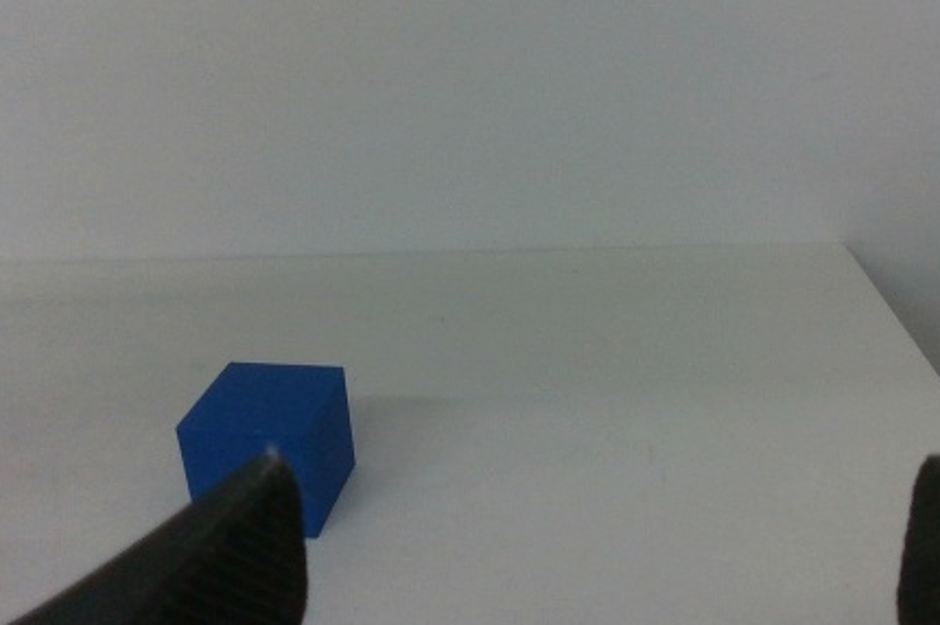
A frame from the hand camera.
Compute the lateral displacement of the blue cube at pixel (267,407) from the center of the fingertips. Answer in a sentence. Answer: For the fingers to line up with the blue cube at pixel (267,407), the hand should shift 4.7 inches to the left.
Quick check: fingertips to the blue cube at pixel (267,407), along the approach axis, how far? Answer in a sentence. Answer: For the fingertips to be even with the blue cube at pixel (267,407), the arm must advance 9.8 inches.
